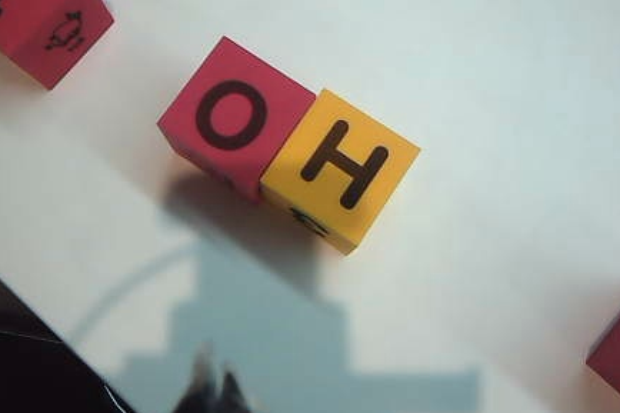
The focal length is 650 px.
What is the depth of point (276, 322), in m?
0.305
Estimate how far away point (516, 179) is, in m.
0.323
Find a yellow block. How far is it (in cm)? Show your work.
Location: (342, 163)
Edges: (303, 220), (371, 118)
Apparent size = sqrt((371 - 303)^2 + (220 - 118)^2) = 123 px
Real size: about 5.2 cm
Depth = focal length * real size / apparent size = 650 * 5.2 / 123 = 27.5 cm
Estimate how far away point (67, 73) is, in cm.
33.9
